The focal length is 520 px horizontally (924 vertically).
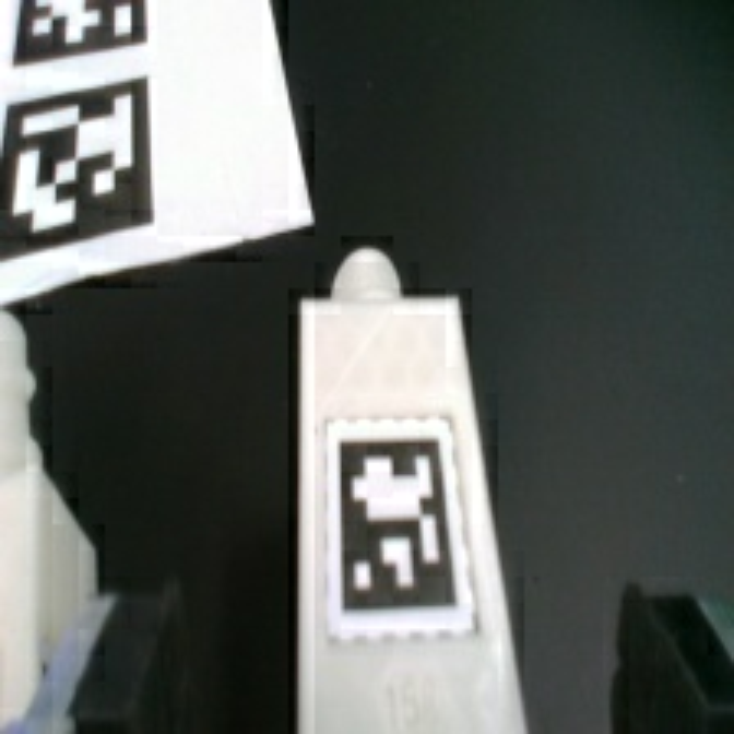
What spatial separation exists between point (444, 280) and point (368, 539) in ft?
0.28

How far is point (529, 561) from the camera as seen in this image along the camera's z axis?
0.430 feet

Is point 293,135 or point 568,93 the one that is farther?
point 568,93

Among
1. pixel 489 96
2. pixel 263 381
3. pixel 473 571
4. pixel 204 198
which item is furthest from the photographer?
pixel 489 96

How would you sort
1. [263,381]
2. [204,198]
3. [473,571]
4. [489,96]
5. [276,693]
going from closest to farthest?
[473,571] → [276,693] → [263,381] → [204,198] → [489,96]

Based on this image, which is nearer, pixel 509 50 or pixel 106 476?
pixel 106 476

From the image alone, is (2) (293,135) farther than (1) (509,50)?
No

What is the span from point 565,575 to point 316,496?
71mm

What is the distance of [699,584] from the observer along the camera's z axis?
13.2 cm

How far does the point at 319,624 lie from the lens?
86mm

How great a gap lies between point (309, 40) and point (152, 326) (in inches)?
4.00

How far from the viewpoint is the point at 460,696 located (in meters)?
0.08

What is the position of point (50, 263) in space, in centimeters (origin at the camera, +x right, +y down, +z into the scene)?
(-9.8, -1.7, 15.9)

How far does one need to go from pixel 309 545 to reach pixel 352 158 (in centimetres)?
11.4

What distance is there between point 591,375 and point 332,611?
0.10 meters

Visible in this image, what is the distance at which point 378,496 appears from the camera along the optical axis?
9.6 centimetres

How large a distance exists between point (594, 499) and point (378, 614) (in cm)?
7.9

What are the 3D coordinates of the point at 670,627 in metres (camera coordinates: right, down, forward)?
(0.042, 0.021, 0.073)

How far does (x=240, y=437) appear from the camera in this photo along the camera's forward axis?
14.0 centimetres

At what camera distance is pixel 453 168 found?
19.0cm

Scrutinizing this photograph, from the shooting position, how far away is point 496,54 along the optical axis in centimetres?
22.1

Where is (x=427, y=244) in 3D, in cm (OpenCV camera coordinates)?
(1.9, -2.2, 17.3)

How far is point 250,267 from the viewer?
0.17 metres
